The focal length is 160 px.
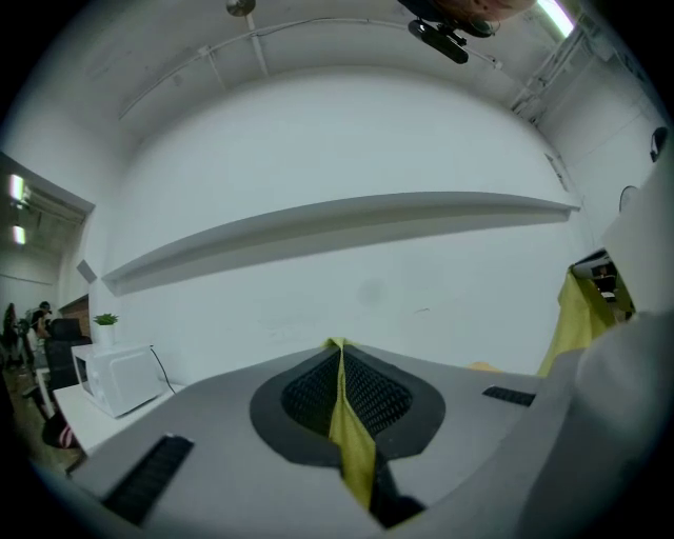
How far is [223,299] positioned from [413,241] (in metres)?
0.957

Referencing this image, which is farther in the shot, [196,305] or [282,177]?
[196,305]

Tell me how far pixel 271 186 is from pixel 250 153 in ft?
0.916

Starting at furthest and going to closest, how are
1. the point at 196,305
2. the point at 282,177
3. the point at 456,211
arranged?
1. the point at 456,211
2. the point at 196,305
3. the point at 282,177

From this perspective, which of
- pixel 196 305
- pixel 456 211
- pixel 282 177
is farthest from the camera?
pixel 456 211

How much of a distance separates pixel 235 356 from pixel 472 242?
1359 mm

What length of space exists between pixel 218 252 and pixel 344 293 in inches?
26.39

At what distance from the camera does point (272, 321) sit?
651 mm

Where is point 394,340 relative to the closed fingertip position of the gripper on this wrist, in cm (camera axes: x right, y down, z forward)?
(24.0, 26.4, 53.3)

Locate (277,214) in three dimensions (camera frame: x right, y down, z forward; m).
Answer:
(-0.238, -0.215, 0.585)

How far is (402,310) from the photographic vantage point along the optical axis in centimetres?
66.5

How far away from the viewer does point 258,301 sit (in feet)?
2.181

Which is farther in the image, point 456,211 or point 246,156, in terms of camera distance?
point 456,211

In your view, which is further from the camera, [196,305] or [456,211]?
[456,211]

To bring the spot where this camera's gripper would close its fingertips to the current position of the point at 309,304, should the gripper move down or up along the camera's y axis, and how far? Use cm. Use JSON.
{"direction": "down", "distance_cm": 10.2}

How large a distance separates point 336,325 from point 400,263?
1.312ft

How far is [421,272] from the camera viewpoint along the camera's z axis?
0.695 meters

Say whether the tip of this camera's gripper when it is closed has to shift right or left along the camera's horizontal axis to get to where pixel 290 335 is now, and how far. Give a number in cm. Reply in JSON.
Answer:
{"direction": "left", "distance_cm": 21.5}

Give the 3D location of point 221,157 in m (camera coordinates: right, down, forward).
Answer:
(-0.603, -0.579, 0.613)

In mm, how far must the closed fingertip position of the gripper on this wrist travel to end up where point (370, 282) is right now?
590

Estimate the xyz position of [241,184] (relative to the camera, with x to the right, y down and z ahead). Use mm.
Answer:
(-417, -364, 580)

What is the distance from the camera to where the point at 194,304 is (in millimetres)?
653

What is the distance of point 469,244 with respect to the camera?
722mm

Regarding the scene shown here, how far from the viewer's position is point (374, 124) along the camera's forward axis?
651mm

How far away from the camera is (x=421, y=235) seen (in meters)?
0.725

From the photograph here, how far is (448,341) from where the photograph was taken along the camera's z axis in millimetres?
640

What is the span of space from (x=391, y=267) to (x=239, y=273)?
708 mm
